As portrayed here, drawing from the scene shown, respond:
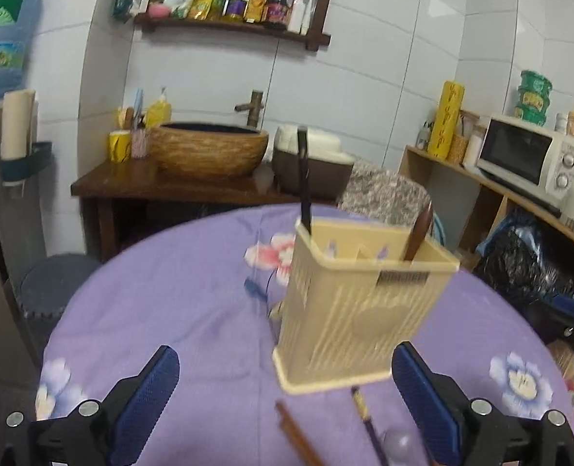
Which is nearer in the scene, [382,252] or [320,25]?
[382,252]

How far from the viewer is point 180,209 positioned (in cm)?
112.5

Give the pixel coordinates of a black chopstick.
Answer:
[303, 182]

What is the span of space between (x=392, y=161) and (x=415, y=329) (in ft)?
4.125

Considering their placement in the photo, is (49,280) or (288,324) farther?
(49,280)

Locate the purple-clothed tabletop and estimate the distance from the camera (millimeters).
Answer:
[188,308], 342 millimeters

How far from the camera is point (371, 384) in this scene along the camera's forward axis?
28.6cm

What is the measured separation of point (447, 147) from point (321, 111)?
57.1cm

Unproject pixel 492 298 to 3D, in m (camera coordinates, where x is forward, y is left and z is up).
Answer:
(0.505, -0.432, -0.126)

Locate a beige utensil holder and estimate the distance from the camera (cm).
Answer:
[357, 308], 22.2 cm

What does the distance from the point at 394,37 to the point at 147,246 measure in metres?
1.335

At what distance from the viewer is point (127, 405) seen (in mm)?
66

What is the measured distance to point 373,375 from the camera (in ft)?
0.952

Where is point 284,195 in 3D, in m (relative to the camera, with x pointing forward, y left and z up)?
(0.841, 0.008, 0.107)

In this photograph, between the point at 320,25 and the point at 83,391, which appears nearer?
the point at 83,391

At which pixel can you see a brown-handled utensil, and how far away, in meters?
(418,231), 0.282 meters

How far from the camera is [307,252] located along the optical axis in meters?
0.217

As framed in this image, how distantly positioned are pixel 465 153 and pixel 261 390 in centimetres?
124.4

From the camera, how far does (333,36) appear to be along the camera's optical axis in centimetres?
106.2

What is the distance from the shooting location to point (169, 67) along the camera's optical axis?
0.995 m

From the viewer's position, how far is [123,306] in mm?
317
